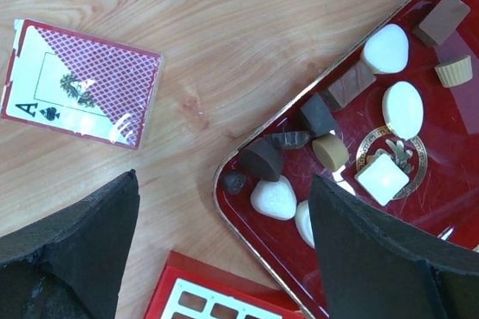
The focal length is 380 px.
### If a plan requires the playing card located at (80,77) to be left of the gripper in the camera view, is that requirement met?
yes

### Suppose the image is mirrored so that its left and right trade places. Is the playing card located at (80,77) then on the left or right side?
right

